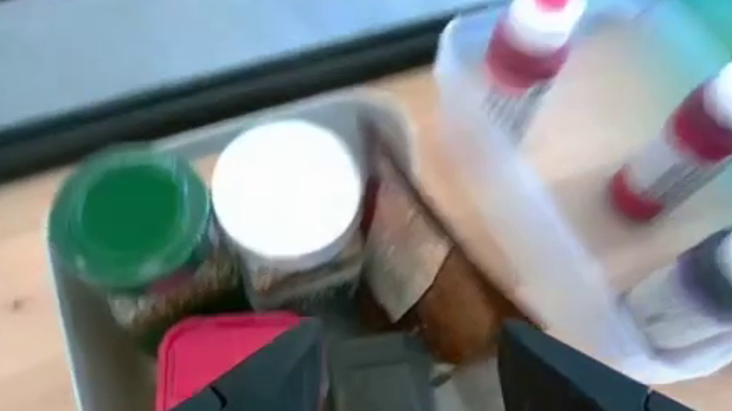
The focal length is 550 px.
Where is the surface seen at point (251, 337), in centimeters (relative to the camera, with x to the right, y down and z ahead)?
(-3.6, 4.1, 16.6)

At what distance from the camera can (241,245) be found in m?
0.155

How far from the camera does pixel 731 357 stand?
19.6cm

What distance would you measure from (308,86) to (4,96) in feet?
4.309

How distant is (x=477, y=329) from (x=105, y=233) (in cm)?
11.3

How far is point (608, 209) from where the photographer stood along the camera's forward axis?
30.1 cm

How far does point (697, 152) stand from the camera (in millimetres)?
246

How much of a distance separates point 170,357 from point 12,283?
14.0 centimetres

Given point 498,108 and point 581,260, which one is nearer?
point 581,260

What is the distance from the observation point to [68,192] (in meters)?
0.154

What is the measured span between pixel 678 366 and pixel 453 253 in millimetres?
101

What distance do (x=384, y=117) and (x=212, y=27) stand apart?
137.3cm

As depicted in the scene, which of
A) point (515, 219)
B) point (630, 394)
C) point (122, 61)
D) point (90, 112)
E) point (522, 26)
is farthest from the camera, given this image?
point (122, 61)

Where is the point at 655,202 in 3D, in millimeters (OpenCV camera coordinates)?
(147, -1, 277)

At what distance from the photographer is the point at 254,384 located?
0.241 feet

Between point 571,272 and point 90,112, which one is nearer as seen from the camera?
point 571,272

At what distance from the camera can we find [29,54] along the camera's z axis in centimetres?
137.0

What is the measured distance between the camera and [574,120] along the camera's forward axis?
12.93 inches

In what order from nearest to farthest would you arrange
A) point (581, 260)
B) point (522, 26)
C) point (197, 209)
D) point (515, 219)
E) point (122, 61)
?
1. point (197, 209)
2. point (581, 260)
3. point (522, 26)
4. point (515, 219)
5. point (122, 61)

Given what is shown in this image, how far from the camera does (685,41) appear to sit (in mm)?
333

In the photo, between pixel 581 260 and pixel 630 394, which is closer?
pixel 630 394

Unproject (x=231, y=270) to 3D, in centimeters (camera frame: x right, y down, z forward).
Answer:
(-4.2, 2.0, 16.9)

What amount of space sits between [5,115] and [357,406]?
142.7cm
